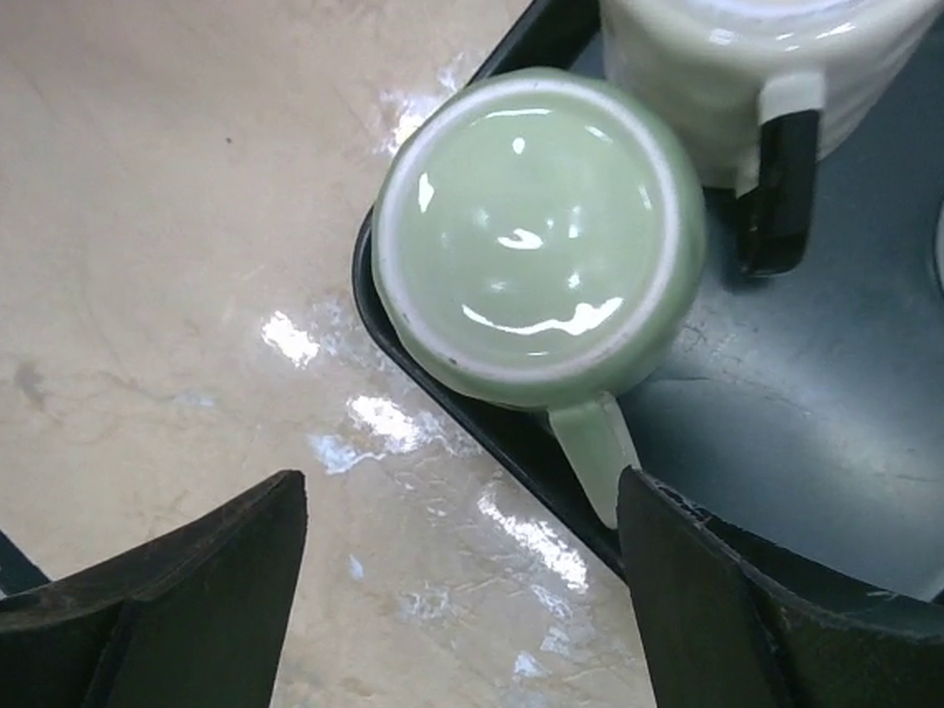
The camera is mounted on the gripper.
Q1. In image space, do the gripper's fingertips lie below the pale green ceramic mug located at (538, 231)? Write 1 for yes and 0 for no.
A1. 1

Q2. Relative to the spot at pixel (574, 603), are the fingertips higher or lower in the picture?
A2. higher

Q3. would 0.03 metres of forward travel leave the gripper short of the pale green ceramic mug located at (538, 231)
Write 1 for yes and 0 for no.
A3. 1

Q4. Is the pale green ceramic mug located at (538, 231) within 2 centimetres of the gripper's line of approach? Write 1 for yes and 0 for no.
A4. 0

